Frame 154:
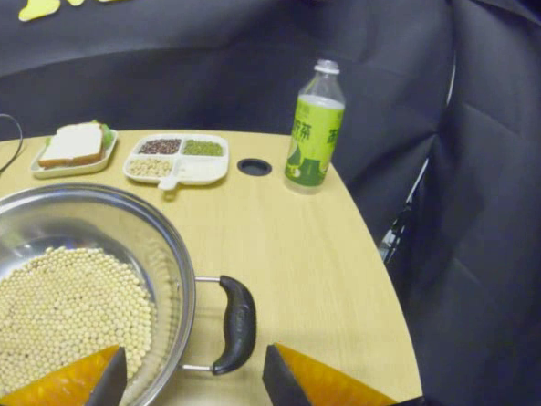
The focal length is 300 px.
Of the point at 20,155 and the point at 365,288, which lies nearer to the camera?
The point at 365,288
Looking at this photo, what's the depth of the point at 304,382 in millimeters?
Approximately 98 mm
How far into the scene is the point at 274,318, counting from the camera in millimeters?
Approximately 253 mm
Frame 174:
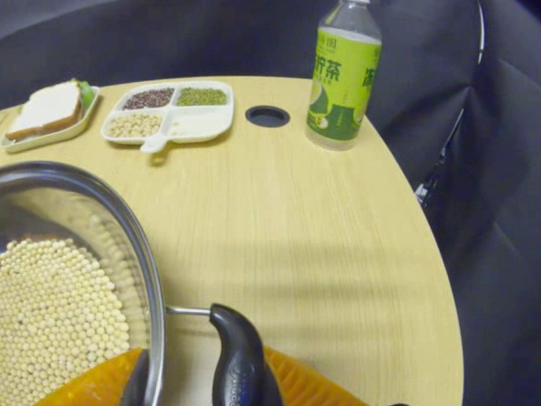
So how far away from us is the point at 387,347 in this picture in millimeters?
Approximately 179 mm
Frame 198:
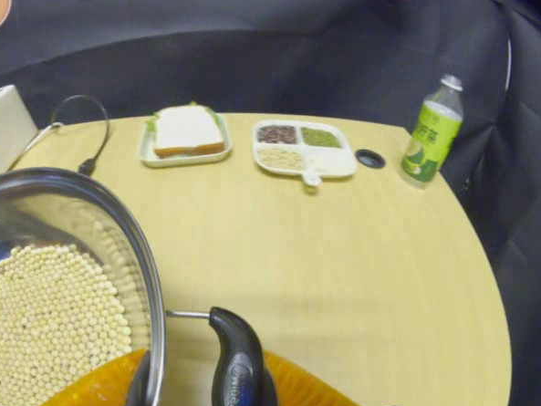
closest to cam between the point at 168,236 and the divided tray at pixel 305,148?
The point at 168,236
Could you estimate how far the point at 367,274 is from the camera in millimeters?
Approximately 324 mm
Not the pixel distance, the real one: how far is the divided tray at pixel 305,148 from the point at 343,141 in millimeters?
Approximately 81 mm
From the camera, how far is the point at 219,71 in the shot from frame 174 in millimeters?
Approximately 566 mm
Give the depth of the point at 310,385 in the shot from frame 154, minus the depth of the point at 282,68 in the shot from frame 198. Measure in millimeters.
-533 mm
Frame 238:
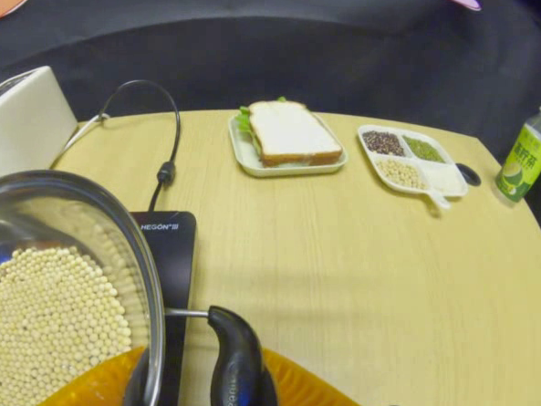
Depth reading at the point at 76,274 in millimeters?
Approximately 194 mm
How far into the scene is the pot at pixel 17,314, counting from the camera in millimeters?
Approximately 157 mm
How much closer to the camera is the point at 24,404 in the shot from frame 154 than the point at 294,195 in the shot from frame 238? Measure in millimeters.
316 mm
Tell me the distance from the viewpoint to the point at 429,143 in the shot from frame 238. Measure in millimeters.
Approximately 464 mm
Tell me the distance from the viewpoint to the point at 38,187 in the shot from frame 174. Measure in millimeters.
Approximately 168 mm
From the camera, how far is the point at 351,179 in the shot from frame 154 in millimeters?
Approximately 826 mm
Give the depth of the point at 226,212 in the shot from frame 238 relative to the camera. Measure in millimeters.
Approximately 338 mm
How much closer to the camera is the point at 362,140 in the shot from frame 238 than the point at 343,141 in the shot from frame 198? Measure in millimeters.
68 mm
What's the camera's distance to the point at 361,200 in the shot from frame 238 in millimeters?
Approximately 368 mm
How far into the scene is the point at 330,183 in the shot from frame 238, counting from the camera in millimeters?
Approximately 385 mm
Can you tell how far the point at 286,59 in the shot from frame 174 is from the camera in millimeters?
Approximately 561 mm
